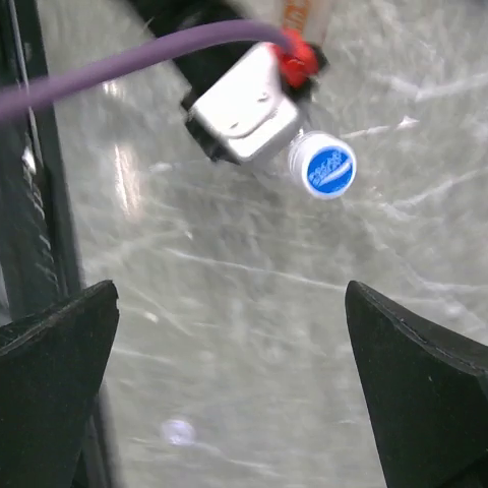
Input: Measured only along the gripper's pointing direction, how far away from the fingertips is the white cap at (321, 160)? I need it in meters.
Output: 0.078 m forward.
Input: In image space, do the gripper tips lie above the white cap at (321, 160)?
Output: No.
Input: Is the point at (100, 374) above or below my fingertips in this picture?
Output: The point at (100, 374) appears below the fingertips in the picture.
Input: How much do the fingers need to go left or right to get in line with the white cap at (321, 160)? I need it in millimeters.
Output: Just about 43 mm right.
